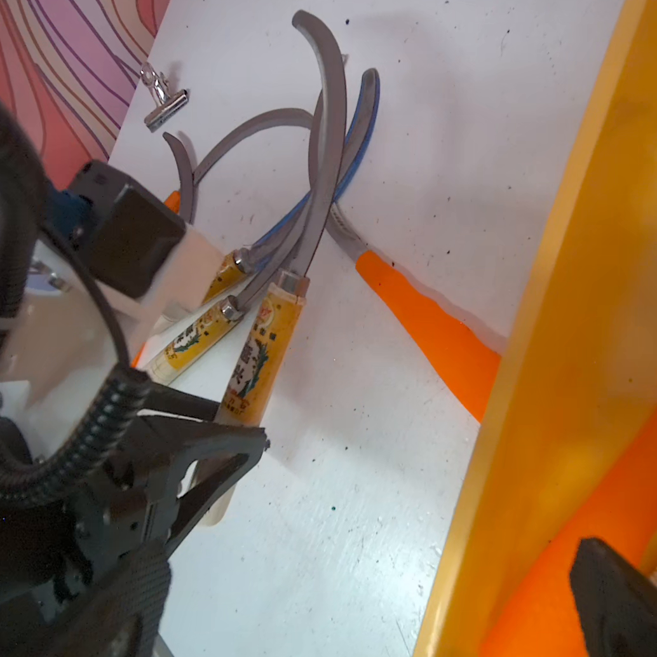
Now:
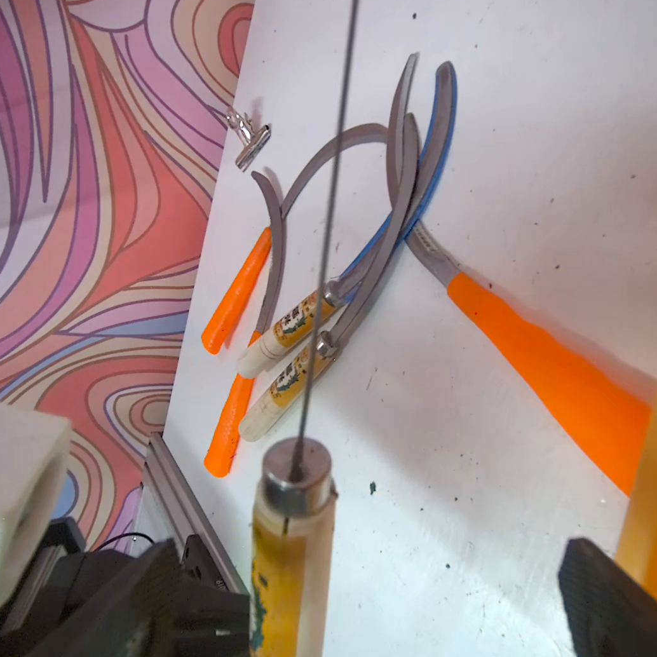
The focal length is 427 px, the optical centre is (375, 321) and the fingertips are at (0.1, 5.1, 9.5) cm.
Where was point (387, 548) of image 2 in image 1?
[276, 500]
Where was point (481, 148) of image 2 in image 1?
[395, 147]
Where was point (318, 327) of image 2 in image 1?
[225, 291]
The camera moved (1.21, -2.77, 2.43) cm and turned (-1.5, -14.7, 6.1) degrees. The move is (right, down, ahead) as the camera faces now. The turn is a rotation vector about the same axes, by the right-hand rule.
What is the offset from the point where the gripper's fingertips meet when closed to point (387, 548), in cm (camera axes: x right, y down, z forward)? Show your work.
Match in image 1: (276, 500)
Lens distortion: small
With the camera's turn undone = (276, 500) rotated by (1.5, 14.7, -6.1) degrees = (406, 487)
Parallax in y = 487 - 548 = -61 px
Pixels from centre = 487 - 321 = 166 px
Depth = (focal length × move down - pixels from centre × move ahead) / parallax = (427 × (-2.77) - 166 × 2.43) / (-61) = (-1182.79 - 403.38) / (-61) = -1586.17 / (-61) = 26.0 cm
Right of the camera ≈ 0.7 cm
Down from the camera ≈ 12.9 cm
Offset = (right, down, depth) - fingertips = (0.7, 12.9, 26.0) - (0.1, 5.1, 9.5) = (0.6, 7.8, 16.5) cm
Between the fingers? no
